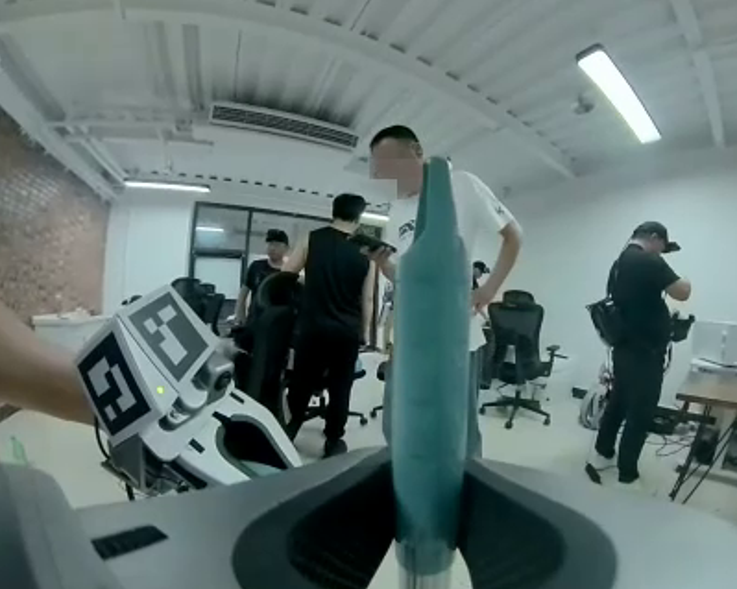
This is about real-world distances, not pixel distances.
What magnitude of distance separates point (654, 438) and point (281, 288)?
2828 millimetres

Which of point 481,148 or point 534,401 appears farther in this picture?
point 481,148

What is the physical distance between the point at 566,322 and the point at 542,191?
173.0 cm

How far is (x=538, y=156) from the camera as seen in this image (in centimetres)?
238.8

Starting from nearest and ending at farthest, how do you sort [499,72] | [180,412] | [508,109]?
[180,412]
[499,72]
[508,109]

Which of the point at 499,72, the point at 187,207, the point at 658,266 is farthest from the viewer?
the point at 187,207

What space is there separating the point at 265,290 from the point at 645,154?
11.578 feet

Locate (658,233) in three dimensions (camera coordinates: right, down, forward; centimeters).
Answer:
(154.1, -37.7, 100.4)

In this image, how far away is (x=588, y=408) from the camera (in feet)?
5.78

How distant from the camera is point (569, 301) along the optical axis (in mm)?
2630

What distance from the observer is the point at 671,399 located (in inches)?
59.40

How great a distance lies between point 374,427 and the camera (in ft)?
6.95

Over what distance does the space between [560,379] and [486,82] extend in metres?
3.02

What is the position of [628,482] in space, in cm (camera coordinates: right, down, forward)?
(140.8, 106.6, 92.6)

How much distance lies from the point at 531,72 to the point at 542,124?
2.326 feet

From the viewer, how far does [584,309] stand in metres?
2.46

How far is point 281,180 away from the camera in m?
4.17

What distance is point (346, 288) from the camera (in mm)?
1652

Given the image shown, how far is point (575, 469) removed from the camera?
1.23 m

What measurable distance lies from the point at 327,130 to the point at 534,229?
2680 millimetres

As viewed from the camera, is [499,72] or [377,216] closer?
[499,72]

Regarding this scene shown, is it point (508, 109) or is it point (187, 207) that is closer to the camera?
point (508, 109)

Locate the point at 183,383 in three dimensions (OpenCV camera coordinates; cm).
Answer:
(-12.2, 5.5, 16.7)
